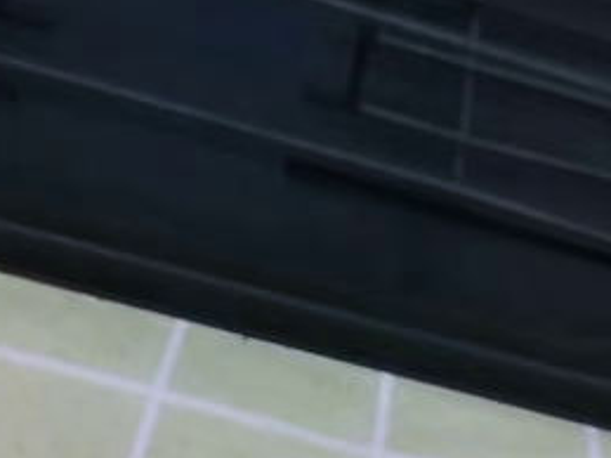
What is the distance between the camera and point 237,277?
13.11 inches

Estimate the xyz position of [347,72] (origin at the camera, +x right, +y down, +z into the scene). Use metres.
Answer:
(0.012, -0.044, 0.396)

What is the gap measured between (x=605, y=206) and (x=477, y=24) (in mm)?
80

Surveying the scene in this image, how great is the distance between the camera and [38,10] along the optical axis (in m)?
0.381

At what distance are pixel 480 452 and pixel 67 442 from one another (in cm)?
9.3

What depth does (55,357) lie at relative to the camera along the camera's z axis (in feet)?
1.039

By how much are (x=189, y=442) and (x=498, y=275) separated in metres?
0.090

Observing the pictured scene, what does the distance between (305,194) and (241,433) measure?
69 millimetres

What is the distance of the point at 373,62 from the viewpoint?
1.309 feet

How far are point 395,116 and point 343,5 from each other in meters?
0.078

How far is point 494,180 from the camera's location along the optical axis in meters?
0.373

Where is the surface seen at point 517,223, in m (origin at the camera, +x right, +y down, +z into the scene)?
(0.054, -0.002, 0.364)

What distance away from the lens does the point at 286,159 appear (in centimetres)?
36.4

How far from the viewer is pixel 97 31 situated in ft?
1.250

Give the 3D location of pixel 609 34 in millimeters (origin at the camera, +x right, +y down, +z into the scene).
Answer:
(93, -60, 438)

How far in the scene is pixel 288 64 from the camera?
0.393 m

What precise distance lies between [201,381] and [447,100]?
0.386 ft

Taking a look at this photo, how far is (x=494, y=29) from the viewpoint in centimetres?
42.7
